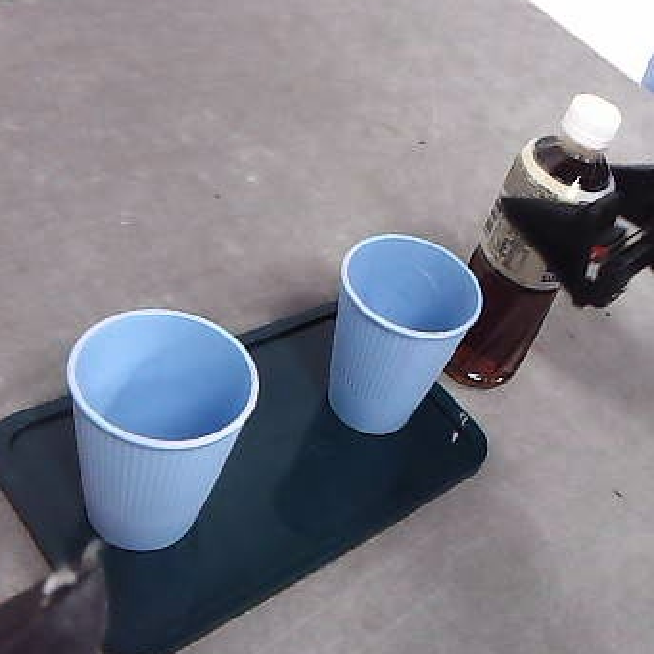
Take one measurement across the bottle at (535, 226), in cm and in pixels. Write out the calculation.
Actual size ≈ 21.4 cm
Endpoints: (457, 380), (601, 99)
Size in the image = √((601 − 457)² + (380 − 99)²) = 316 px
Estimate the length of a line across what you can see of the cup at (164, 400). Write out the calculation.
Actual size ≈ 11.9 cm
Endpoints: (152, 310), (184, 534)
Size in the image = √((184 − 152)² + (534 − 310)²) = 226 px
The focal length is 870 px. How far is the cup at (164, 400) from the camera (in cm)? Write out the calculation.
Distance = focal length × actual size / size in the image = 870 × 11.9 / 226 = 45.8 cm
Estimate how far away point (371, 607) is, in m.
0.481
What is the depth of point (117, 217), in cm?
62.5
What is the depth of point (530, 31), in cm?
106.2
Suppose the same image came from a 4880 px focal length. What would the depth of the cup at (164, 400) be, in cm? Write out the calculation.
Distance = focal length × actual size / size in the image = 4880 × 11.9 / 226 = 257.0 cm
